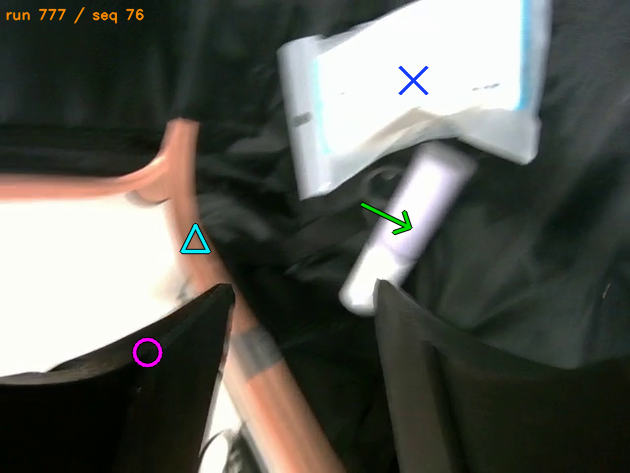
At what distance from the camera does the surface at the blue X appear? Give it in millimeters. 215
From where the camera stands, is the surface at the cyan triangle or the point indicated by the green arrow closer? point indicated by the green arrow
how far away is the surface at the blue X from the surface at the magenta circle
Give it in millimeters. 196
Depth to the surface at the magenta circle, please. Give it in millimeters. 82
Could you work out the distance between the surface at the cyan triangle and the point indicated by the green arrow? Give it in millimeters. 180
